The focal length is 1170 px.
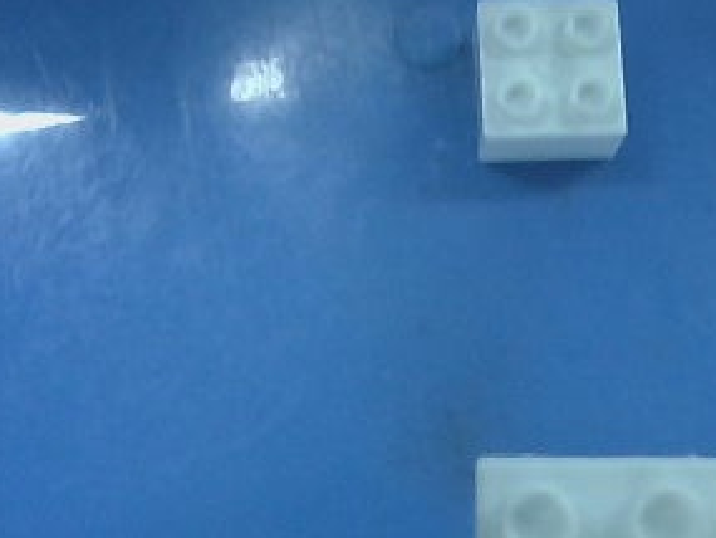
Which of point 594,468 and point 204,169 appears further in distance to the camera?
point 204,169

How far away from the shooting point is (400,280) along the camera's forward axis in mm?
266

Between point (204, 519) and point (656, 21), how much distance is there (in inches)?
6.09

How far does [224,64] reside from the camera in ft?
0.91

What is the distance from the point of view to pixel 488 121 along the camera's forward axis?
25.1cm

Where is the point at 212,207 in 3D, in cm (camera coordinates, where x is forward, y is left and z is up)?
(27.1, 3.3, 1.4)

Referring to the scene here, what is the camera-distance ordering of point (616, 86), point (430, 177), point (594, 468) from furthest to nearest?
point (430, 177) > point (616, 86) > point (594, 468)

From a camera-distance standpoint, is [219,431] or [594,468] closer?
[594,468]

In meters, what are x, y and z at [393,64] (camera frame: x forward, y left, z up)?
(0.276, -0.008, 0.048)

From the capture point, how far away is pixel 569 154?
0.857 ft

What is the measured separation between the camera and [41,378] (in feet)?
0.87

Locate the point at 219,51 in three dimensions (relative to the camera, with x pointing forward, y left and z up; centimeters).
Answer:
(27.8, 3.2, 5.1)

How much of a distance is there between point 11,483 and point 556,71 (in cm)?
14.7

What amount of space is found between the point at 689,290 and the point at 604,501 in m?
0.13

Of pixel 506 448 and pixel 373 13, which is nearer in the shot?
pixel 506 448

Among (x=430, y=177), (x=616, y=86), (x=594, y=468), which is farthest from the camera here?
(x=430, y=177)

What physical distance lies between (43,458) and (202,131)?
80 millimetres

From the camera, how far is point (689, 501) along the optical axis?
0.14 meters

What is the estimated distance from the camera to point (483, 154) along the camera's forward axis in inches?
10.33

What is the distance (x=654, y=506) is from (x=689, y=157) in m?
0.14

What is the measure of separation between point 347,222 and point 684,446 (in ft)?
0.30

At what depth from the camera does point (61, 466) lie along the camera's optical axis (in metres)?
0.26

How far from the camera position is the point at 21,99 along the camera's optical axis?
0.911ft
